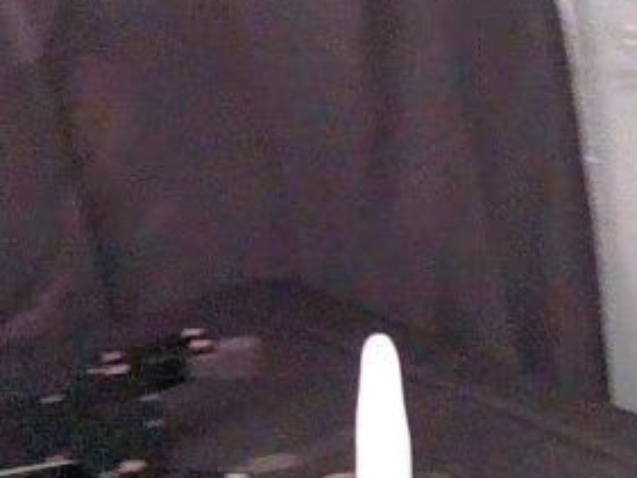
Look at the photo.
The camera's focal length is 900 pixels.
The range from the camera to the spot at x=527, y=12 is 33.7 inches.
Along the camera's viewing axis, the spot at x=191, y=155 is 33.8 inches out.
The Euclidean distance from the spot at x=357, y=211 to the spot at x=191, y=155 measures 7.1 inches.
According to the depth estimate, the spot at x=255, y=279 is 36.3 inches from the camera.
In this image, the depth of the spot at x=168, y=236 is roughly 34.5 inches.
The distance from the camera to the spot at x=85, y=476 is 15.0 inches.
